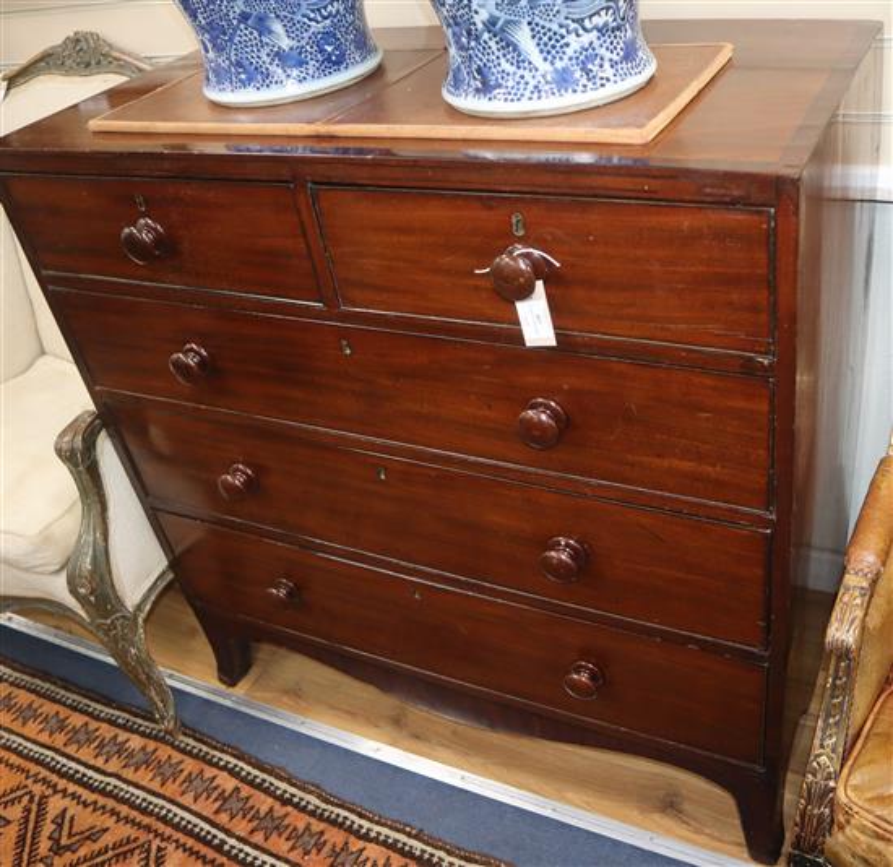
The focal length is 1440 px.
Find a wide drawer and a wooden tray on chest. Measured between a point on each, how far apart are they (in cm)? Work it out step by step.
Wide drawer: at (447, 395), depth: about 169.7 cm
Wooden tray on chest: at (426, 106), depth: about 163.9 cm
Gap across the image: about 32.8 cm
Depth gap = 169.7 - 163.9 = 5.8 cm
Total distance = sqrt(gap across the image^2 + depth gap^2) = sqrt(32.8^2 + 5.8^2) = 33.3 cm
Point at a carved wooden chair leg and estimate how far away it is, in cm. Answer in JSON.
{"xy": [101, 578], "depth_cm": 217.2}
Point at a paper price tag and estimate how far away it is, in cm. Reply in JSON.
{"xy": [536, 319], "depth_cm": 155.5}
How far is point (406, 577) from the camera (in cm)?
195.3
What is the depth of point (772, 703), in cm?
174.3
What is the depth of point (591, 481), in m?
1.667
